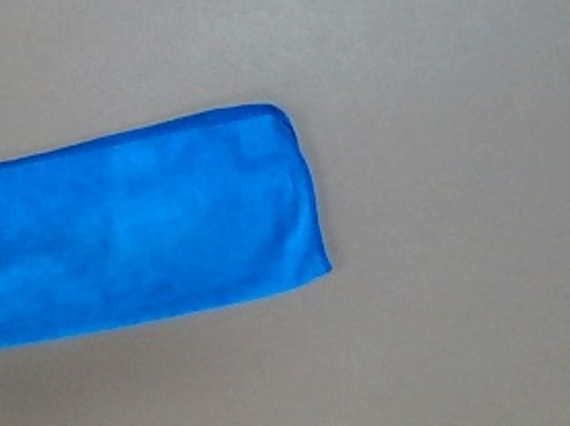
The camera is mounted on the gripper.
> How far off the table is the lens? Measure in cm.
62.4 cm
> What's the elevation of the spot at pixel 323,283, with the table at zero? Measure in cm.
0.0 cm
